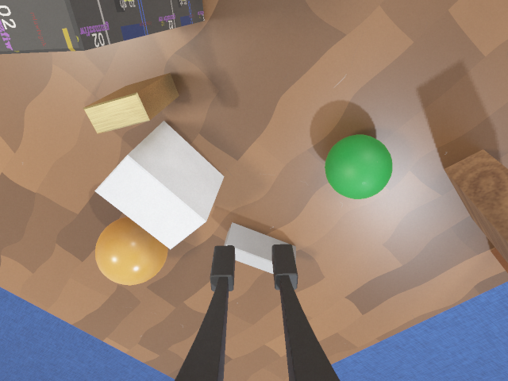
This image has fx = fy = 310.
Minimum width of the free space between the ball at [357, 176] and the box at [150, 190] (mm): 78
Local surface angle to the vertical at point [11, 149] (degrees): 90
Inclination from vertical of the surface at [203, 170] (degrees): 0
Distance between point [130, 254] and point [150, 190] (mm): 74
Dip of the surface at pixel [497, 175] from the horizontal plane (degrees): 90
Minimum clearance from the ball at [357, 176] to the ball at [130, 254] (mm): 141
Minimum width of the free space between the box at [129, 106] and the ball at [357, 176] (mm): 109
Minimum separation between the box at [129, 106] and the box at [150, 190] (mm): 14
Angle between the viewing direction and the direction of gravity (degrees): 32
